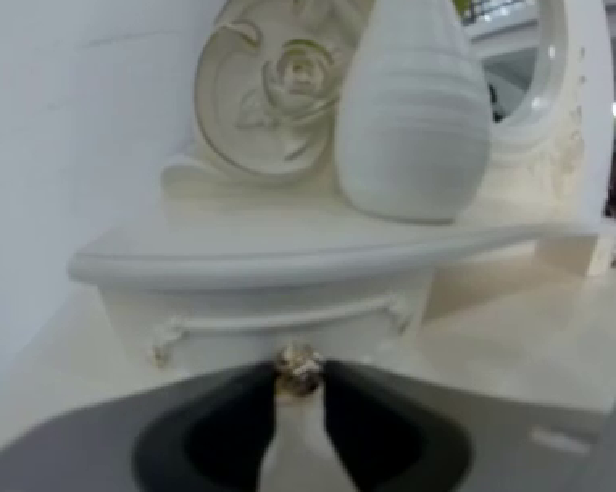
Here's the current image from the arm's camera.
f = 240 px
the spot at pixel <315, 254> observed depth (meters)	0.09
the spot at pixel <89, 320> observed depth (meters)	0.16
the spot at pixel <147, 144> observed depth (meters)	0.19
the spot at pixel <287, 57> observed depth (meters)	0.16
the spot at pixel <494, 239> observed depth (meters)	0.12
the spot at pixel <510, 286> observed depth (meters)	0.25
